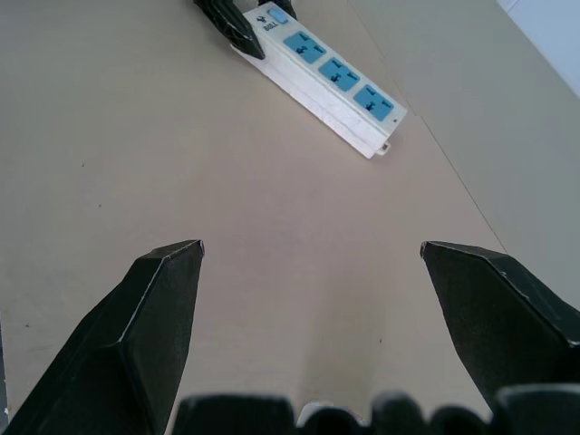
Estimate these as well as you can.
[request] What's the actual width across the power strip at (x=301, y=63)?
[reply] 2.3 inches.
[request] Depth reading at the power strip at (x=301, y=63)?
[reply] 12.7 inches.
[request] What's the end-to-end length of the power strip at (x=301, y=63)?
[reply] 6.5 inches.
